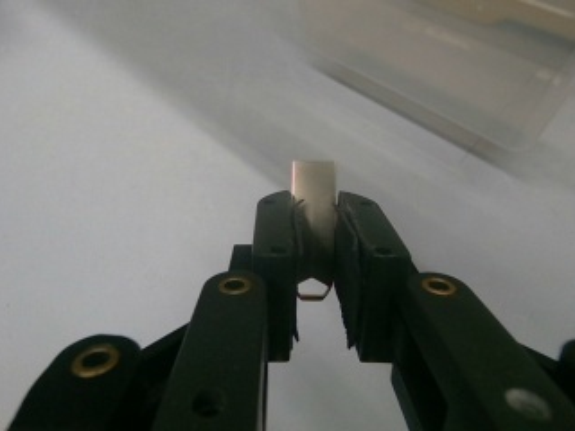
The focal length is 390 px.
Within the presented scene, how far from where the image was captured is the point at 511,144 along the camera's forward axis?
0.177 meters

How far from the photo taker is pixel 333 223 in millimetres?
99

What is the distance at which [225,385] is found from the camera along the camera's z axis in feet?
0.164

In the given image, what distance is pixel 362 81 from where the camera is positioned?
0.207 m

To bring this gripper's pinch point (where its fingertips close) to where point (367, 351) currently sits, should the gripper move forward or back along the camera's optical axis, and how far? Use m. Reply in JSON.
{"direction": "back", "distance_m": 0.033}

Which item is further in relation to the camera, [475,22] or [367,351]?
[475,22]

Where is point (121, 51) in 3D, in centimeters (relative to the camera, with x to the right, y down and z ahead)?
(-10.6, -10.5, 24.5)

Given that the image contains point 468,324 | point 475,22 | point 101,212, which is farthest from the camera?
point 101,212

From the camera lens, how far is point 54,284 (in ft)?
0.565

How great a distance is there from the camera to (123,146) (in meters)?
0.207

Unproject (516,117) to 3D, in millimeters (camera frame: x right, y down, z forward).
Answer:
(100, -43, 170)

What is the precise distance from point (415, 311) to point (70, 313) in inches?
6.02

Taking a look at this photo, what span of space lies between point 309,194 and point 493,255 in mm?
95

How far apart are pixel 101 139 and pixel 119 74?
0.165 ft

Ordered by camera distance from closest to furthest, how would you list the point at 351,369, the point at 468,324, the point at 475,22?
the point at 468,324 < the point at 351,369 < the point at 475,22

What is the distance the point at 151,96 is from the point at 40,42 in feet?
0.360

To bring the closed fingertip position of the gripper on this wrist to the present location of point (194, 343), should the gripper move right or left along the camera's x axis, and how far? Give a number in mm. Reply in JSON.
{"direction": "left", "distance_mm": 21}

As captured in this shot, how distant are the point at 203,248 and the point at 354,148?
8.5 centimetres

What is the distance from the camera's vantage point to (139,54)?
24.2cm

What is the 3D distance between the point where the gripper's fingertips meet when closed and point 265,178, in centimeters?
7.9

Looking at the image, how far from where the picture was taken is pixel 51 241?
0.183 metres

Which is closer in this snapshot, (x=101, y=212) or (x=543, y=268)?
(x=543, y=268)

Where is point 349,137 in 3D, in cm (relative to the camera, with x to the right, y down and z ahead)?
(3.0, -3.8, 19.1)

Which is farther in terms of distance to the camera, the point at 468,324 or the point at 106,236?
the point at 106,236

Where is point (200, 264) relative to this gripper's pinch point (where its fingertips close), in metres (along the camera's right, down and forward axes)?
(-0.045, 0.015, 0.056)

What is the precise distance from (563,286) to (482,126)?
7.7 centimetres

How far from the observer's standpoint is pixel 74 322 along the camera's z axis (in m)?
0.163
